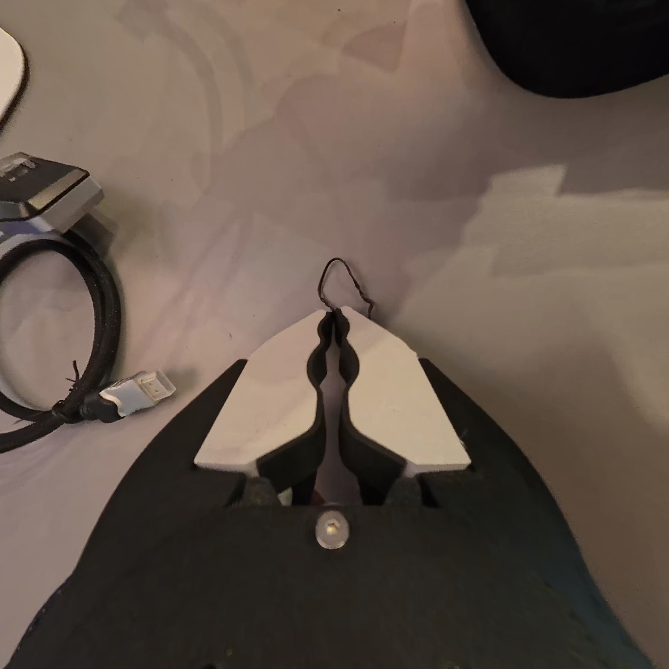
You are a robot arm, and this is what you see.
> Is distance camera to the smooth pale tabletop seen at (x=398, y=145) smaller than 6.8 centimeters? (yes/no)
no
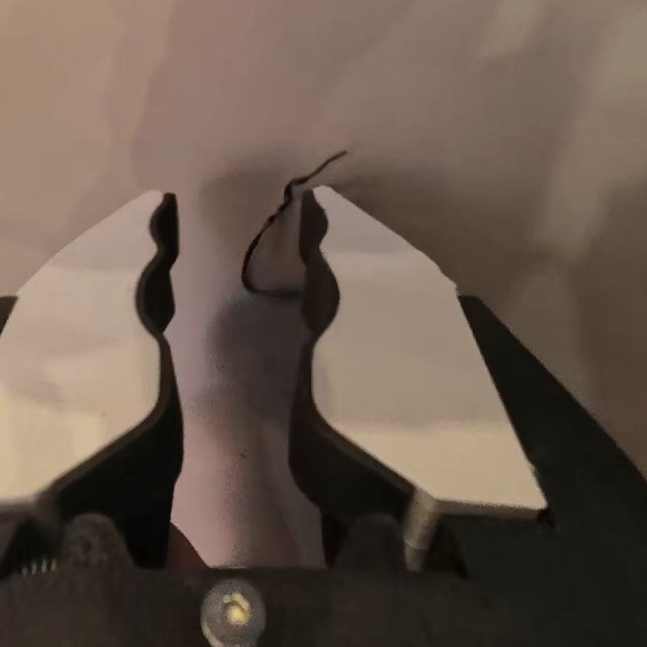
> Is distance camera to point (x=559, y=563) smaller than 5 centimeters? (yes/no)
no
